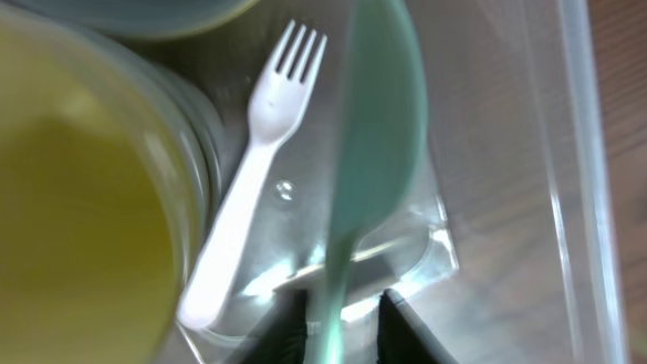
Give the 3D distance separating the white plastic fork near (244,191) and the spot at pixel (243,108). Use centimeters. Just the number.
4.1
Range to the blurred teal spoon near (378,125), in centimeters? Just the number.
18.6
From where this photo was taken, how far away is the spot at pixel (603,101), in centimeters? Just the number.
20.4
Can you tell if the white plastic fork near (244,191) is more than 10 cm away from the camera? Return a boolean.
true
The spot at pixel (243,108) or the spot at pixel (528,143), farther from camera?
spot at pixel (528,143)
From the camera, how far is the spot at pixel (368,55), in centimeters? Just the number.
17.8
